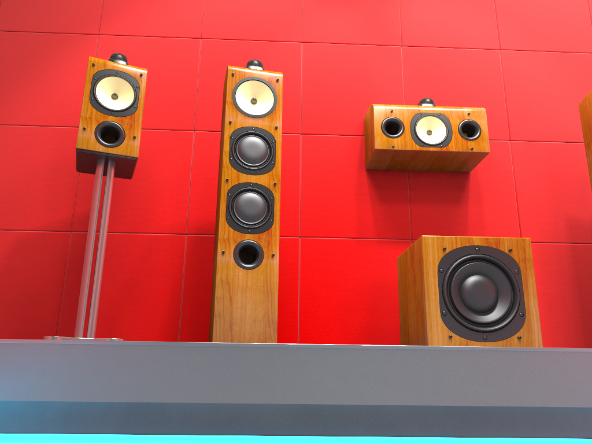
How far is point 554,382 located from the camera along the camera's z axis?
54.3 inches

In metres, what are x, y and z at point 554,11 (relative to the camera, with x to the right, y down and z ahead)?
(1.35, -1.10, 2.67)

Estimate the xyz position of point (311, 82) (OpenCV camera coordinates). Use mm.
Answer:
(74, -678, 2490)

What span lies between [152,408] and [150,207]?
1015mm

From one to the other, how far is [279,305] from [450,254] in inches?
32.4

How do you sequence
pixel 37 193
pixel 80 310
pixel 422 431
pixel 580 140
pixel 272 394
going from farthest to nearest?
pixel 580 140
pixel 37 193
pixel 80 310
pixel 422 431
pixel 272 394

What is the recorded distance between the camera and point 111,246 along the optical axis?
87.7 inches

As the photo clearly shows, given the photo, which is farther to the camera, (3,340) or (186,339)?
(186,339)

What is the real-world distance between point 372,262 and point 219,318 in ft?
2.88

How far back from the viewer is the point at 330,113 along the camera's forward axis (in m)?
2.45

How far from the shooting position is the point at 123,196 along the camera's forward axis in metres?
2.29

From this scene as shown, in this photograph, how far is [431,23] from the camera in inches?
103

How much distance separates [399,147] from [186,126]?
3.24 ft

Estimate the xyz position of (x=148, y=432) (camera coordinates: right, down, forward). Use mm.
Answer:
(-428, 611, 1485)

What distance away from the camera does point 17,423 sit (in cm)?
148

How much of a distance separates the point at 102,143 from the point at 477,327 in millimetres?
1372

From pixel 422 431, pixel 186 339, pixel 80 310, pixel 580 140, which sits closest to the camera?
pixel 422 431

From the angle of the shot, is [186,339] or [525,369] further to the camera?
[186,339]

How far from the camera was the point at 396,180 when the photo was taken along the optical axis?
2369 millimetres

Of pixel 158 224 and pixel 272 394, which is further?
pixel 158 224

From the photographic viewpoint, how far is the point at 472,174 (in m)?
2.39

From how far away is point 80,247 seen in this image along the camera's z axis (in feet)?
7.29

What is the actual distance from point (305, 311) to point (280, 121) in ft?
2.70
